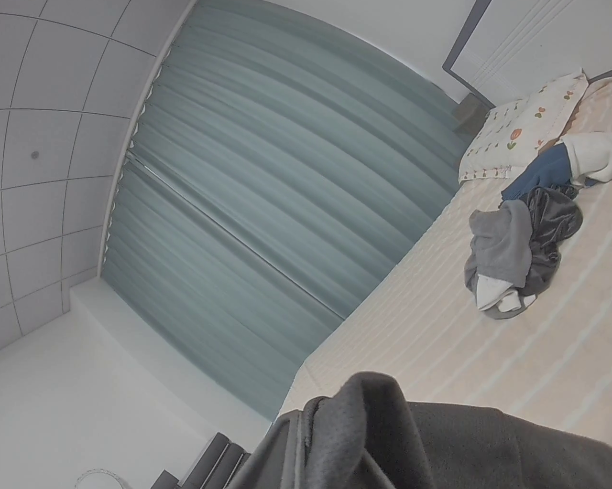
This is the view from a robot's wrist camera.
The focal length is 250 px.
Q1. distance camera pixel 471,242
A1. Around 0.53 meters.

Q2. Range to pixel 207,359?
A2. Around 2.38 meters.

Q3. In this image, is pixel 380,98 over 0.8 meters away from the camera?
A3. Yes.

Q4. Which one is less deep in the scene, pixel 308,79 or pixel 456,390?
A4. Pixel 456,390.

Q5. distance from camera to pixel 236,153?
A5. Around 1.81 meters.

